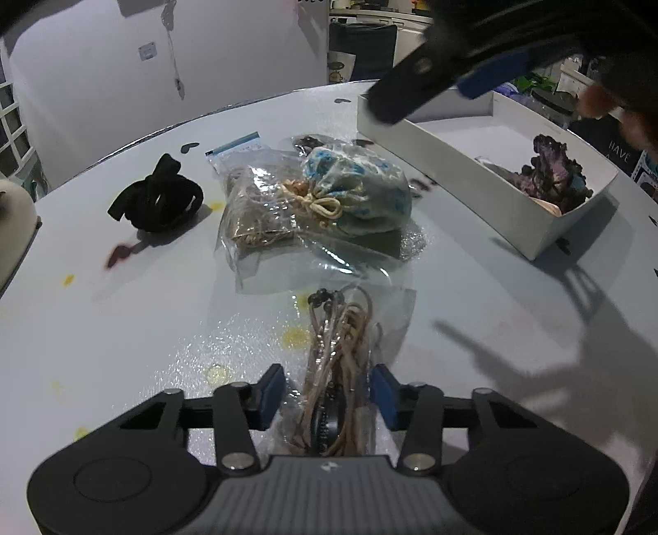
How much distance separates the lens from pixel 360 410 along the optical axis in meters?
0.137

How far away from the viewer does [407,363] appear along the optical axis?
17.4 cm

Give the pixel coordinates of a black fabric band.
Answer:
(158,198)

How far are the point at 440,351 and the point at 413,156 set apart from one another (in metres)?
0.216

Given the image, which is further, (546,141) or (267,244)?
(546,141)

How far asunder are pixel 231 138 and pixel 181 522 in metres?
0.409

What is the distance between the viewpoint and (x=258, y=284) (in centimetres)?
20.7

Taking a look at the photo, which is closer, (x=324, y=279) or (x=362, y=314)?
(x=362, y=314)

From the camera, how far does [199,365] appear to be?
0.563ft

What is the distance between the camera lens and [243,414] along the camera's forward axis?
0.081 m

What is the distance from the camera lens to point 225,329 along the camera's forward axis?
0.186 m

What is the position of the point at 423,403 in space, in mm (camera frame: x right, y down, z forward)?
(30, 32, 88)

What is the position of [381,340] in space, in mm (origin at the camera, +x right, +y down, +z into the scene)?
(32, 24, 183)

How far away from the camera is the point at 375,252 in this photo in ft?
0.730

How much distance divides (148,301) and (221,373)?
8.6cm

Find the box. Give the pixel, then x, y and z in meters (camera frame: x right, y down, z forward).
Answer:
[432, 136], at (0.099, -0.155, 0.248)

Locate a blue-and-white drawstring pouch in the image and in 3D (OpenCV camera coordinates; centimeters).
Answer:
[362, 194], at (2.1, -6.5, 18.0)

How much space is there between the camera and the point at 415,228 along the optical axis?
241 mm

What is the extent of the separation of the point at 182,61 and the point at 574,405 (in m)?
1.198

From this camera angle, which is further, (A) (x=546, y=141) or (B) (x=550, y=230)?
(A) (x=546, y=141)
